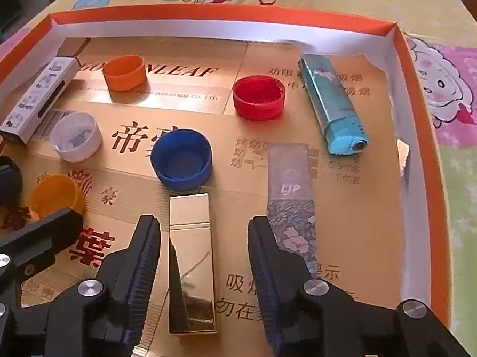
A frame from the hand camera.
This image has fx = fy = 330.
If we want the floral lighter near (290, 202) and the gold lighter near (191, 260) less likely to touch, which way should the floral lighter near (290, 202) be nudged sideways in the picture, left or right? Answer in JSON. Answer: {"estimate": "right"}
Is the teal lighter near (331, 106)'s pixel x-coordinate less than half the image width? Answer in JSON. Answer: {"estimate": "no"}
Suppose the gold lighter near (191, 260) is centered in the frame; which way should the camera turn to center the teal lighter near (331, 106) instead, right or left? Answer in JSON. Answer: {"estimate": "right"}
